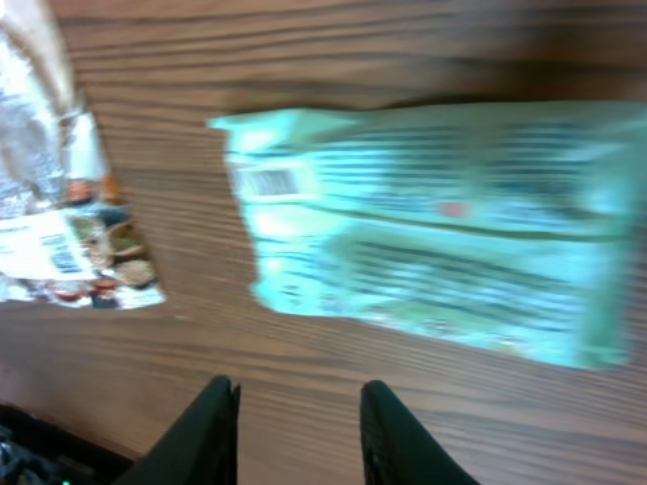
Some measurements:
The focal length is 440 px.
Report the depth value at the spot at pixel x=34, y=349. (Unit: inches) 13.8 in
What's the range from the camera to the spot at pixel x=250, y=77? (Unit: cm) 14.7 cm
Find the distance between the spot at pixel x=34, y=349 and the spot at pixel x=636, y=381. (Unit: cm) 40.2 cm
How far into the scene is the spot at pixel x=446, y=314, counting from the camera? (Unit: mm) 133 mm
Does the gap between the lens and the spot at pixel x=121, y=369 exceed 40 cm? no
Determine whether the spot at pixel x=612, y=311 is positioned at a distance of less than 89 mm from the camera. no
